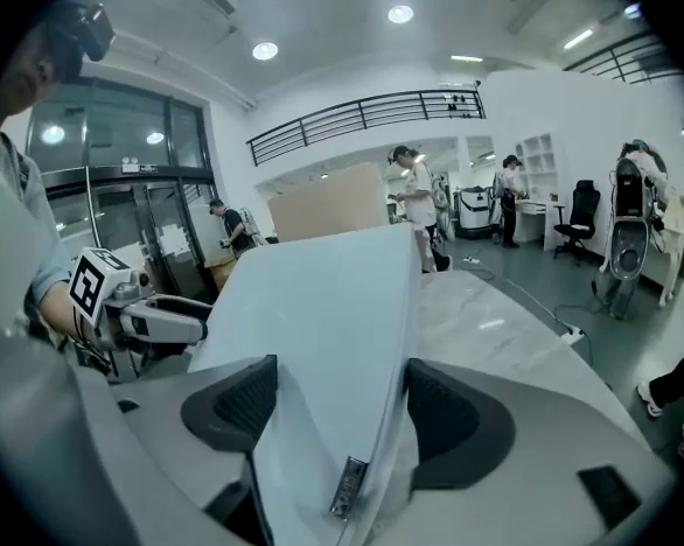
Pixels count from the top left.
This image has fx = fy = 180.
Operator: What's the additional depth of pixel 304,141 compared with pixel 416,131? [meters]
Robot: 0.58 m
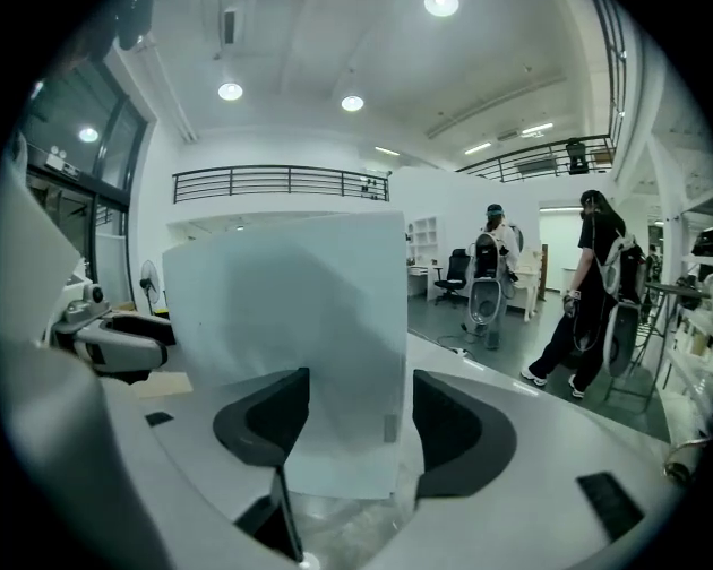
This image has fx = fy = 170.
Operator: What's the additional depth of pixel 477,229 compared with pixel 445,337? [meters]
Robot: 0.88 m
